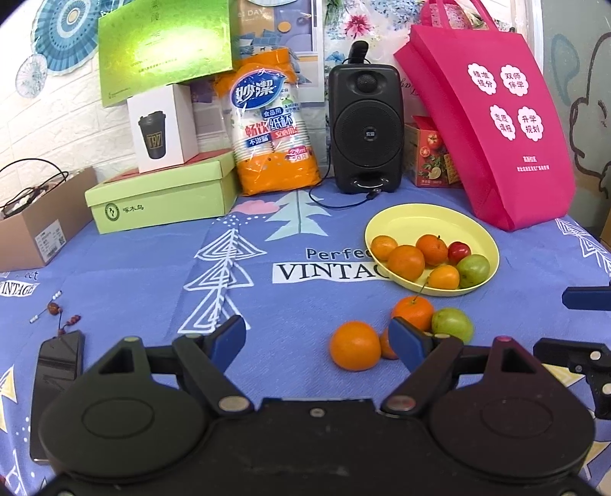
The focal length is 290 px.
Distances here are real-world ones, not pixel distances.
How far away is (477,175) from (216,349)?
44.1 centimetres

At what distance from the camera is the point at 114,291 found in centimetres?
30.7

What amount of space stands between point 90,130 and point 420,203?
2.390 feet

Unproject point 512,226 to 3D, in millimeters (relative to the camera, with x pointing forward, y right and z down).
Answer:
(369, 309, -42)

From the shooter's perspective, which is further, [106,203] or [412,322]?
[106,203]

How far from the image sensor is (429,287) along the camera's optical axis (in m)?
0.28

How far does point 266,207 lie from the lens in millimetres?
470

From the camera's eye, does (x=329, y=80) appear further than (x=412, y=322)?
Yes

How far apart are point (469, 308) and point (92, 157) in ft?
2.58

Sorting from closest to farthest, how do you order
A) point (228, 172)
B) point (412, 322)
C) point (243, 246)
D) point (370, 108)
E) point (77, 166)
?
point (412, 322), point (243, 246), point (370, 108), point (228, 172), point (77, 166)

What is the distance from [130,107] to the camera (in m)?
0.38

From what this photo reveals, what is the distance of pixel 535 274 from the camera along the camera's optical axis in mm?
303

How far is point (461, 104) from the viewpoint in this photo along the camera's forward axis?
0.37m

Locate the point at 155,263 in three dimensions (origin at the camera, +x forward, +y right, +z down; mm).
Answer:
(352, -222, 16)

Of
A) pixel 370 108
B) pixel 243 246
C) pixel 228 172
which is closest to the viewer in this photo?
pixel 243 246

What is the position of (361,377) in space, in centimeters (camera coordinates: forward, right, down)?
(22.0, 3.9, 10.4)

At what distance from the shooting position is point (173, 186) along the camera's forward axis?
41.1cm

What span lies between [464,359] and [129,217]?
20.71 inches

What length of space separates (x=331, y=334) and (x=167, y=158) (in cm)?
40.3

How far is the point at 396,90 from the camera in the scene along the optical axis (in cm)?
40.4

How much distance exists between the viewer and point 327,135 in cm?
55.9

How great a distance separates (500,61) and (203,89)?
0.61 meters
